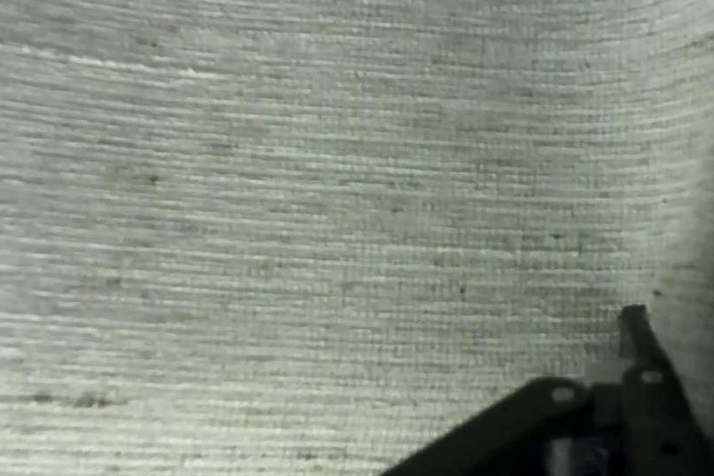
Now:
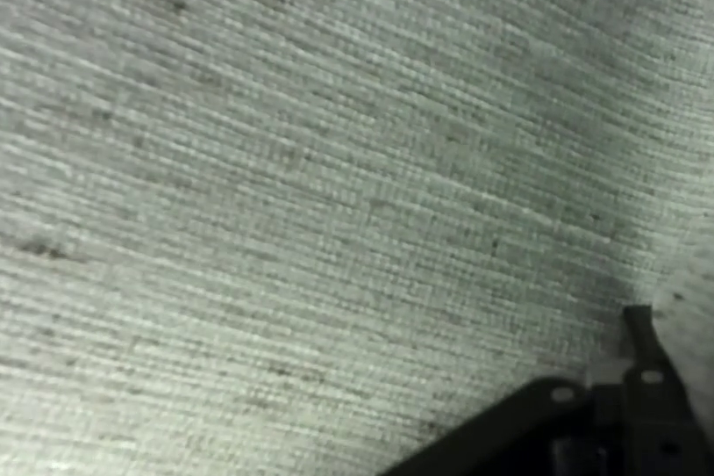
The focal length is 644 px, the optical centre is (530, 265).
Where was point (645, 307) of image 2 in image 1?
moved
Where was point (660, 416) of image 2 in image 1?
on the gripper
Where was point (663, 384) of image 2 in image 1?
on the gripper
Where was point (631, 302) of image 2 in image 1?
moved
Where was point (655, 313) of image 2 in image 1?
moved
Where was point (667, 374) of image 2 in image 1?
on the gripper
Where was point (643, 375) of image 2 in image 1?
on the gripper
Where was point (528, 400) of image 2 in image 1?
on the gripper
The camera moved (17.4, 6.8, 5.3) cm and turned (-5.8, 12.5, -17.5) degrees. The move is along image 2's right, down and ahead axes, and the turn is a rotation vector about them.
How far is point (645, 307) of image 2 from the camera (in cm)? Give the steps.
Match in image 1: it moved, so can't triangulate
Estimated depth ≈ 16.5 cm
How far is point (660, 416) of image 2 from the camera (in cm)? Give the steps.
Match in image 1: it moves with the camera, so can't triangulate
Estimated depth ≈ 10.9 cm
